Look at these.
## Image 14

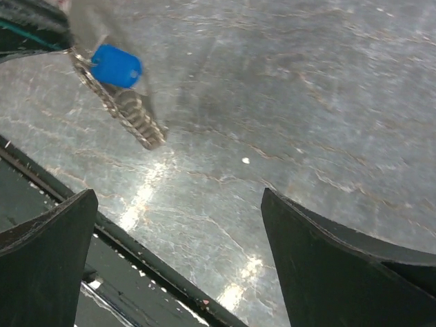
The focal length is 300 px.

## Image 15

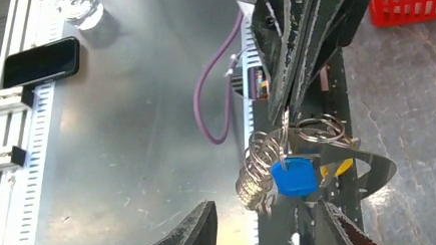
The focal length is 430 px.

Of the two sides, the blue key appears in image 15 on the right.
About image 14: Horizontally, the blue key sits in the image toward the left.
